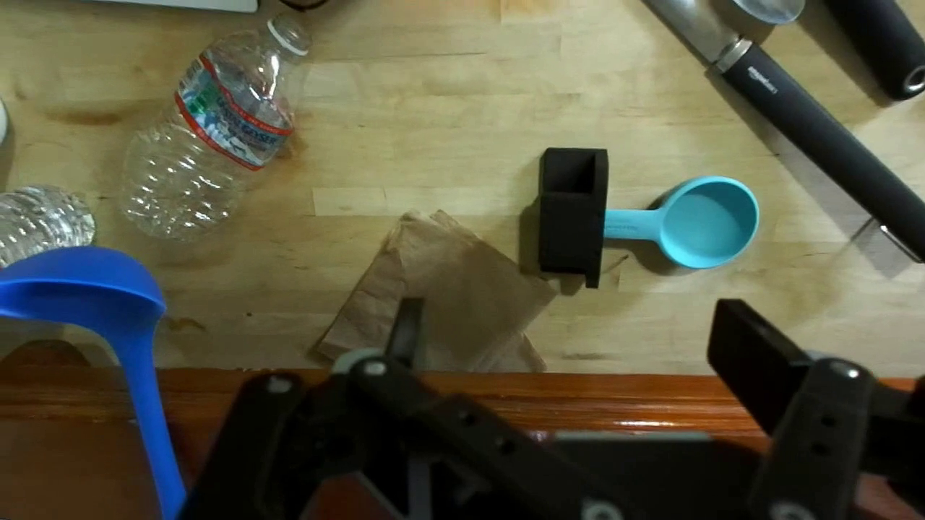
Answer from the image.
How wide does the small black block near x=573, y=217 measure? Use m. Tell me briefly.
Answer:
0.046 m wide.
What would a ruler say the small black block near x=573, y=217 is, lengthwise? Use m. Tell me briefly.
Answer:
Probably 0.092 m.
